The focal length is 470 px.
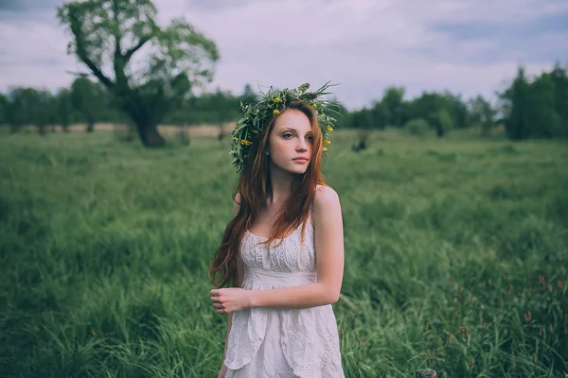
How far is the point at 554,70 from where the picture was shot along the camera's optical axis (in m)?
43.0

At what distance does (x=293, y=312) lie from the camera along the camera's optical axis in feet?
5.74

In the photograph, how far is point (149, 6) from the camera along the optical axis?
1939 cm

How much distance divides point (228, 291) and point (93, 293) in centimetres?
277

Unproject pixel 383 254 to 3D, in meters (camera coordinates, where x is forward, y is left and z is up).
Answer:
(5.04, -1.08, -0.71)

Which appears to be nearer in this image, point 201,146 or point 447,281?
point 447,281

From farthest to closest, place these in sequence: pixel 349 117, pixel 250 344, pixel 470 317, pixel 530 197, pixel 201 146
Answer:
1. pixel 349 117
2. pixel 201 146
3. pixel 530 197
4. pixel 470 317
5. pixel 250 344

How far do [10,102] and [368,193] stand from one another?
1455 centimetres

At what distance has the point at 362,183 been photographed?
9.88 metres

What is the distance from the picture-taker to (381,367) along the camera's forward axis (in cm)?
278

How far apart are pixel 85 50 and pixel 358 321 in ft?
63.9

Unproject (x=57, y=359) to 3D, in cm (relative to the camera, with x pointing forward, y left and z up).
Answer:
(300, 146, -110)

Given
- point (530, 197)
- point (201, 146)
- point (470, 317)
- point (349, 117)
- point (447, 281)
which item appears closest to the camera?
point (470, 317)

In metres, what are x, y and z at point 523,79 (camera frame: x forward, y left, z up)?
(40.09, -20.57, 9.41)

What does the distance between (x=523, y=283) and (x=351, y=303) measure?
5.48ft

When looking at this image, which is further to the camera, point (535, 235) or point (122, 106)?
point (122, 106)

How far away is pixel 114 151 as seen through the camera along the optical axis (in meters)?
16.0

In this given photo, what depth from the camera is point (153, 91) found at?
71.5ft

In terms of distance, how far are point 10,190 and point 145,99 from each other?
14.9 metres

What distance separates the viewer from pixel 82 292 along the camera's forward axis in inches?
158

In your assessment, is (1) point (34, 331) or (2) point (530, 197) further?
(2) point (530, 197)

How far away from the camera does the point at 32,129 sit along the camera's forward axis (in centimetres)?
1864

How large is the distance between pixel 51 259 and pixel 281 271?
3.72m
